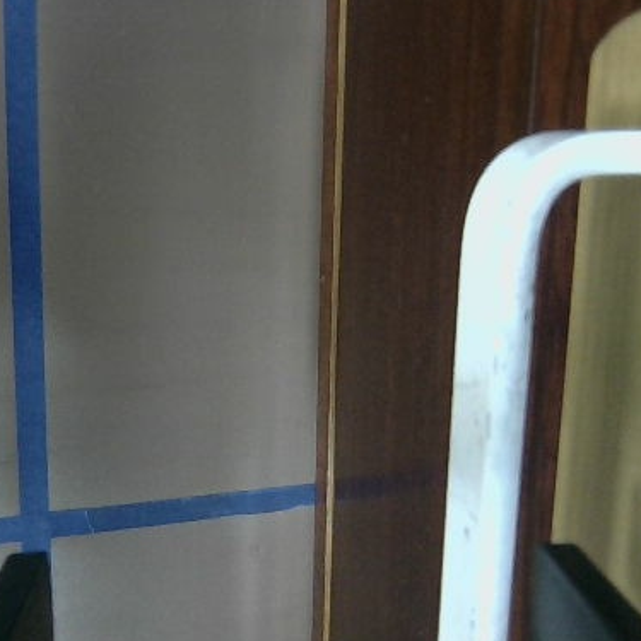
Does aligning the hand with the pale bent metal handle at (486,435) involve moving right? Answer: Yes.
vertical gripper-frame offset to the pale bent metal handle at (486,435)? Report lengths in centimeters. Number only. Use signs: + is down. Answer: -3.3
